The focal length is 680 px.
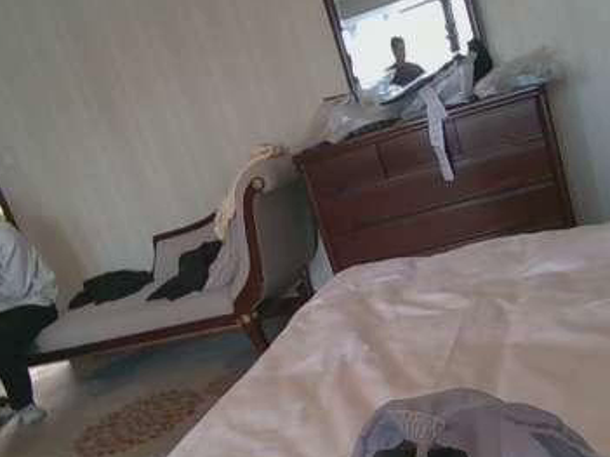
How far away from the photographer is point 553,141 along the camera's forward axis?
285.8 cm

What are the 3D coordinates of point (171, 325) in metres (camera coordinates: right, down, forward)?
(-0.658, 0.488, 3.439)

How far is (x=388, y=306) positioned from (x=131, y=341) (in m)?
2.459

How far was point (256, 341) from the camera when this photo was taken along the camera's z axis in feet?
10.746

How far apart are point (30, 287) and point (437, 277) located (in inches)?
121.61

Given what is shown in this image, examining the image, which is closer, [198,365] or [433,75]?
[433,75]

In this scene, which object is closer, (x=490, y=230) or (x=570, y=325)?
(x=570, y=325)

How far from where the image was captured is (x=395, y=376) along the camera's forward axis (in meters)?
1.008

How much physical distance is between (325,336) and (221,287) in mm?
2079

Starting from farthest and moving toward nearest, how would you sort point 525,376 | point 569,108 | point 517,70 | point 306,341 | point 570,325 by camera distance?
point 569,108, point 517,70, point 306,341, point 570,325, point 525,376

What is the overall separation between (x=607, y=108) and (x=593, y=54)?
10.23 inches

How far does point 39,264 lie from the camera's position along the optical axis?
4028mm

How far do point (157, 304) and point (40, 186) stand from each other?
1429 millimetres

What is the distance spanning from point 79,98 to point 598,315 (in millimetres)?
3748

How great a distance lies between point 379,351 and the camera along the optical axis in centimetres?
113.6

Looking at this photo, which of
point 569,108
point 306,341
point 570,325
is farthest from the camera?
point 569,108

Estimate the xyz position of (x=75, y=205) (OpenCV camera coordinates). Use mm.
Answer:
(-1396, -127, 4389)

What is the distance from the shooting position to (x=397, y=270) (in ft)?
5.292

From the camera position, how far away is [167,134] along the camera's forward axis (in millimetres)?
4048

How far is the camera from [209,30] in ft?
12.481

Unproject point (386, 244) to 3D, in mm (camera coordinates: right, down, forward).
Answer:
(390, 76, 3223)

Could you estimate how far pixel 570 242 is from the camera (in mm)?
1386

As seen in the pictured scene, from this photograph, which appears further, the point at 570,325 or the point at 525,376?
the point at 570,325
